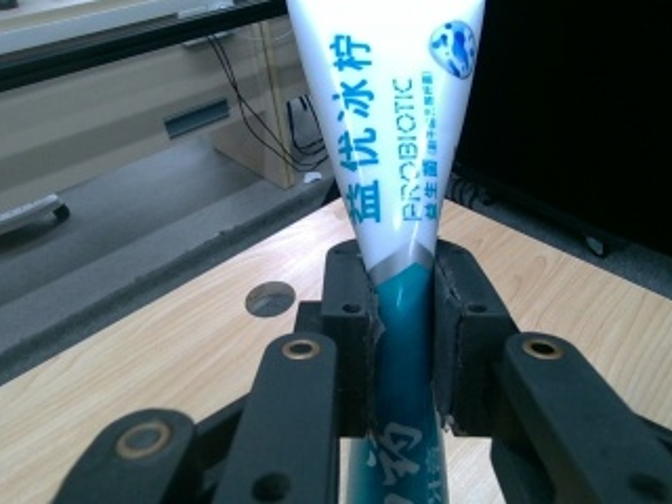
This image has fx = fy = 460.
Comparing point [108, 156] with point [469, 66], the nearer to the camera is point [469, 66].
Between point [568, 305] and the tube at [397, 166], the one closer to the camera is the tube at [397, 166].
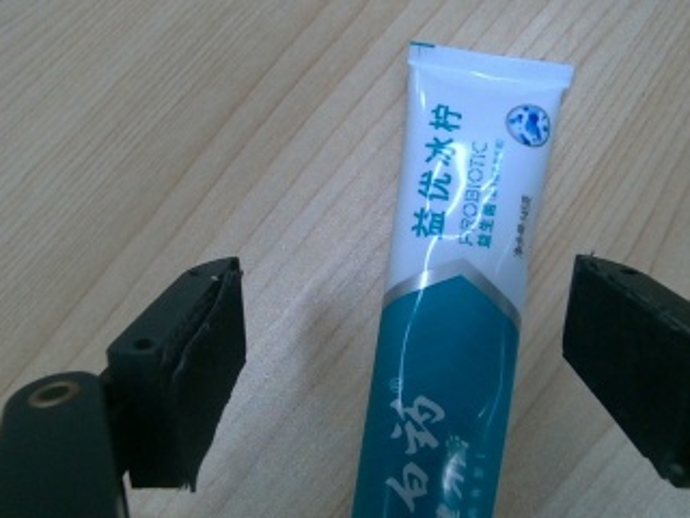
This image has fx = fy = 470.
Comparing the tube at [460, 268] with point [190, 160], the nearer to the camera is the tube at [460, 268].
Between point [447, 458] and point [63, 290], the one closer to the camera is point [447, 458].
